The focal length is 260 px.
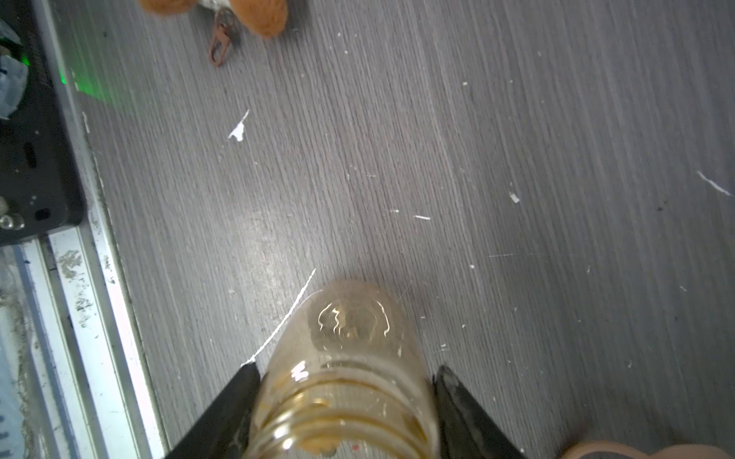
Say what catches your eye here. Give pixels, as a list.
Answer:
- bottle (343,394)

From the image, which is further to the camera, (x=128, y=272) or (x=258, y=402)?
(x=128, y=272)

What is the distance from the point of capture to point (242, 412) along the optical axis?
7.7 centimetres

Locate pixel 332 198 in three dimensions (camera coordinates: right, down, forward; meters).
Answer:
(-0.013, -0.019, 0.159)

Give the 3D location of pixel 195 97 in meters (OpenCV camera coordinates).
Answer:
(-0.099, -0.078, 0.160)

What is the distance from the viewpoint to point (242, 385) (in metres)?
0.081

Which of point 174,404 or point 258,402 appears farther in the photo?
point 174,404

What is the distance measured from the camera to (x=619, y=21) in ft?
0.482

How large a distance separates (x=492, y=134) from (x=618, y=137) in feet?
0.236

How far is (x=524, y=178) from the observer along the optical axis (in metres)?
0.153

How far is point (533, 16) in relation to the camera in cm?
14.9

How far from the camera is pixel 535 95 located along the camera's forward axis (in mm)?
151

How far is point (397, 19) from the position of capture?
15.2 cm

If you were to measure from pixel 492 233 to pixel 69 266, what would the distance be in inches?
10.72

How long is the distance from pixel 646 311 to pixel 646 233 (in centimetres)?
4.3

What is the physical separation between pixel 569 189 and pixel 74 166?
31.0 cm

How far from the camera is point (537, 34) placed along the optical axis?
0.149 m
